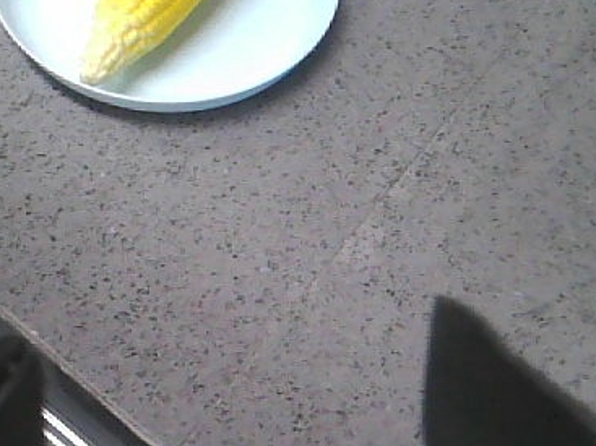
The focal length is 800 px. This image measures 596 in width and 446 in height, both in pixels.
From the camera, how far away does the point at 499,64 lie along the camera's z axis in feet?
1.439

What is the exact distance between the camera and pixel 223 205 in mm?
368

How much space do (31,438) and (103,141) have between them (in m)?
0.283

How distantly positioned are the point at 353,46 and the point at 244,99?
72mm

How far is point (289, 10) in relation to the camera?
0.431 metres

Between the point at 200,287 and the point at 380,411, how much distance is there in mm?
89

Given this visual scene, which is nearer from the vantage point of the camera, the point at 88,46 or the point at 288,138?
the point at 88,46

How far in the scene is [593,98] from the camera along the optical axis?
436 mm

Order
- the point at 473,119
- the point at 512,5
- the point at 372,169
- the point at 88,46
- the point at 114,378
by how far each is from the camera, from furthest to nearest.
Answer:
the point at 512,5, the point at 473,119, the point at 372,169, the point at 88,46, the point at 114,378

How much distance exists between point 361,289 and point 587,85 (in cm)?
18.1

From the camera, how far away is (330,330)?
0.346 meters

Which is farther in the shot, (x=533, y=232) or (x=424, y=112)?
(x=424, y=112)

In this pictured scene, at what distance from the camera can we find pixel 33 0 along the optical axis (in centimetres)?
40.9

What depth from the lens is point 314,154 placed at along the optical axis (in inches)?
15.36

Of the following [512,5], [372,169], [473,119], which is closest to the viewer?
[372,169]

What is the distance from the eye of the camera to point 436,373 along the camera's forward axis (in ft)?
0.379

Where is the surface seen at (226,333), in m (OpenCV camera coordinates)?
(-0.030, 0.046, 0.338)

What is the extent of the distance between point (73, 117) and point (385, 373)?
0.188m

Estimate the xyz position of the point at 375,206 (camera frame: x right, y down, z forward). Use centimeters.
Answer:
(3.6, -0.8, 38.1)

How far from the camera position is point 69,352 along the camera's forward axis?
0.323 meters

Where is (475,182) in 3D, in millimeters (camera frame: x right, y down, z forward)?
(85, -20, 396)

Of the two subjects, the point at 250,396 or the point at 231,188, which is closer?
the point at 250,396

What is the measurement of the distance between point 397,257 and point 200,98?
117 mm
